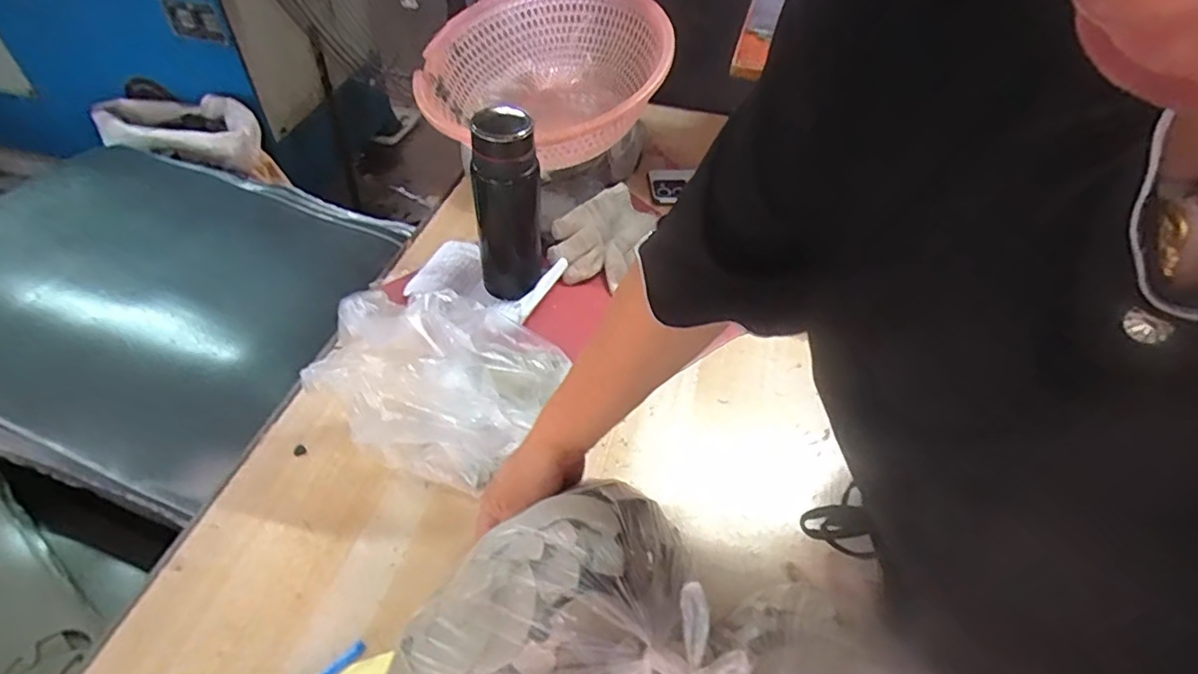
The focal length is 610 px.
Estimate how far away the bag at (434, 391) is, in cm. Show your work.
Opposite edges: (340, 301), (538, 414)
Actual size ≈ 21.7 cm
Apparent size = sqrt((538 - 340)^2 + (414 - 301)^2) = 228 px
Distance from the camera = focal length * actual size / apparent size = 610 * 21.7 / 228 = 58.1 cm
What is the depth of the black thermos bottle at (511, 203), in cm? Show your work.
Opposite edges: (496, 105), (520, 299)
Actual size ≈ 22.5 cm
Apparent size = sqrt((520 - 496)^2 + (299 - 105)^2) = 195 px
Distance from the camera = focal length * actual size / apparent size = 610 * 22.5 / 195 = 70.4 cm
